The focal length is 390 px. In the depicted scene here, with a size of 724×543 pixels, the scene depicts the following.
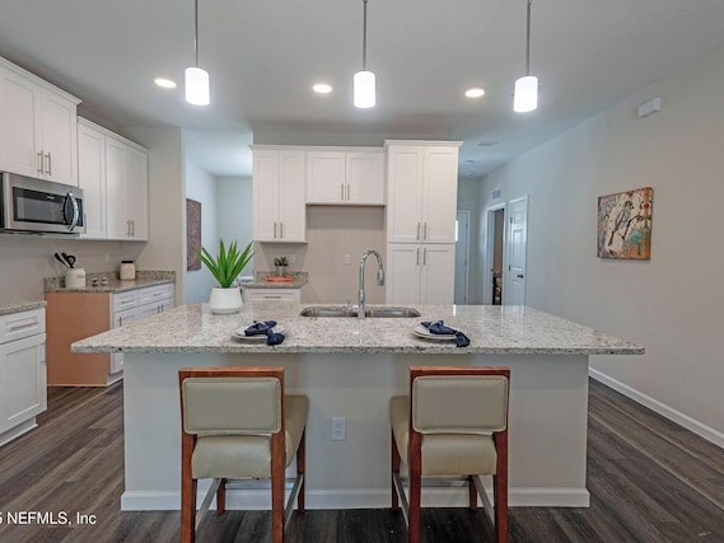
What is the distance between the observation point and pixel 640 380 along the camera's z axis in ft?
11.2

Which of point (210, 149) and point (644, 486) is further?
point (210, 149)

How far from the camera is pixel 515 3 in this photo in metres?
2.26

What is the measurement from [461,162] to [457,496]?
518 centimetres

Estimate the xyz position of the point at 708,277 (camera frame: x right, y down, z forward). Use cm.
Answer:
(245, 4, 277)

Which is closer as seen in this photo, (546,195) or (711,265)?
(711,265)

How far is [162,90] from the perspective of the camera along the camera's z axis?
3.56m

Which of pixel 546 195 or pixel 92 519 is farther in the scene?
pixel 546 195

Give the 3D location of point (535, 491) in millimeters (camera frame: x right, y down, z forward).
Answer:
(878, 1115, 1984)

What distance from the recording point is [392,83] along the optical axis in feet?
11.0

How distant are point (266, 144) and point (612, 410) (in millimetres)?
4408

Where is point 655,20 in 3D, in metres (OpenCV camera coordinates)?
(1.81, -1.54, 2.41)

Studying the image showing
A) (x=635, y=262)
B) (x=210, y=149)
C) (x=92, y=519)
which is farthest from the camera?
(x=210, y=149)

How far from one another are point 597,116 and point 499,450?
3.87m

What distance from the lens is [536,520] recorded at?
1.89m

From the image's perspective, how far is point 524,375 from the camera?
76.6 inches

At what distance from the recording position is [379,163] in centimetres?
448

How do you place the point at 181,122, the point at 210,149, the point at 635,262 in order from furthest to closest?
1. the point at 210,149
2. the point at 181,122
3. the point at 635,262

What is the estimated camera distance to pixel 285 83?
338 centimetres

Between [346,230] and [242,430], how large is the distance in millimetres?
3590

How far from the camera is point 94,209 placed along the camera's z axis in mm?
3867

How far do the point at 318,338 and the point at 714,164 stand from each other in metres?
3.02

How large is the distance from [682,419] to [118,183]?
557cm
